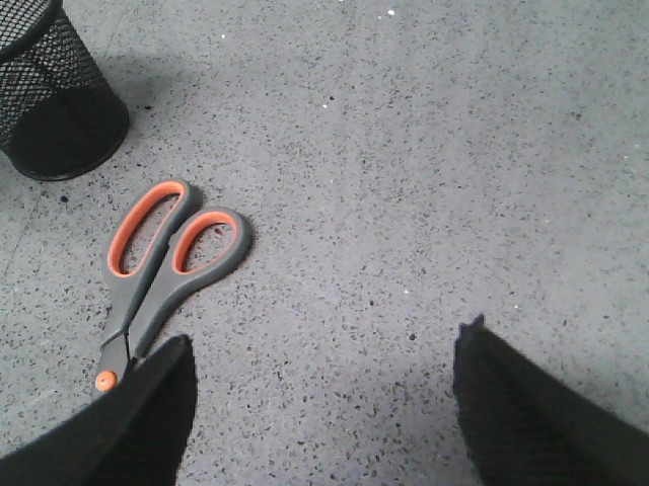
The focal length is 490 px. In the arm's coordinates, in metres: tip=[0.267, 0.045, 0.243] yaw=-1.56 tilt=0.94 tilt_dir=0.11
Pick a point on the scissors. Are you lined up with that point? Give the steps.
Scissors: at (147, 293)
Where the gripper would land, going straight down: (371, 454)
Offset right in the image ≈ -0.112 m
Offset up in the image ≈ 0.084 m
Image right, in the arm's axes = (cos(yaw), sin(yaw)) = (cos(-1.56), sin(-1.56)) = (0.011, -1.000)
Image up, in the arm's axes = (-sin(yaw), cos(yaw)) = (1.000, 0.011)
Move = offset right · image right + offset up · image up = -0.112 · (0.011, -1.000) + 0.084 · (1.000, 0.011) = (0.083, 0.113) m
Target = tip + move = (0.267, 0.045) + (0.083, 0.113) = (0.350, 0.158) m
Length of the move = √(0.083² + 0.113²) = 0.140 m
Lined up (within 0.02 m)? 0.140 ≥ 0.02, so no
